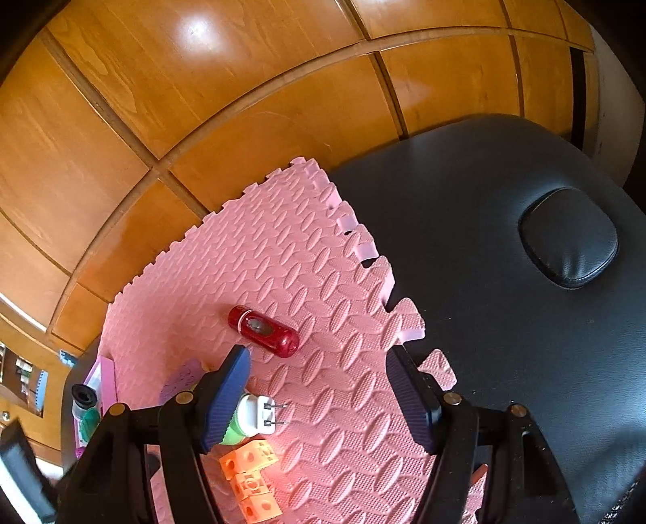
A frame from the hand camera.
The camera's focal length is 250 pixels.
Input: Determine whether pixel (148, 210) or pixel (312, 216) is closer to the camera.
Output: Pixel (312, 216)
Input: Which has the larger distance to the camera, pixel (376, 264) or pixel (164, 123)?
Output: Pixel (164, 123)
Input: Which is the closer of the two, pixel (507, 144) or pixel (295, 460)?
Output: Pixel (295, 460)
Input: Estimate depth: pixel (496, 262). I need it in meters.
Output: Approx. 0.179 m
